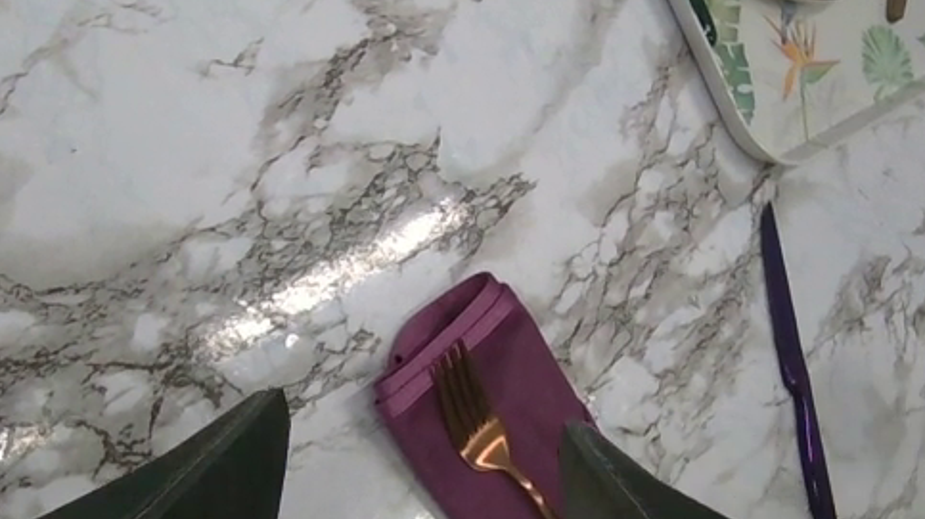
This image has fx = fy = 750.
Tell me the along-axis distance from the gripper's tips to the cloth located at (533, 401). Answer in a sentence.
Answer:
The approach depth from the fingertips to the cloth located at (533, 401) is about 122 millimetres.
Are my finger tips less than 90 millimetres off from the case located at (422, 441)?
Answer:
nope
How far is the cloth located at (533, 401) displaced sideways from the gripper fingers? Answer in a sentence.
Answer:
The side offset from the fingertips to the cloth located at (533, 401) works out to 45 millimetres to the right.
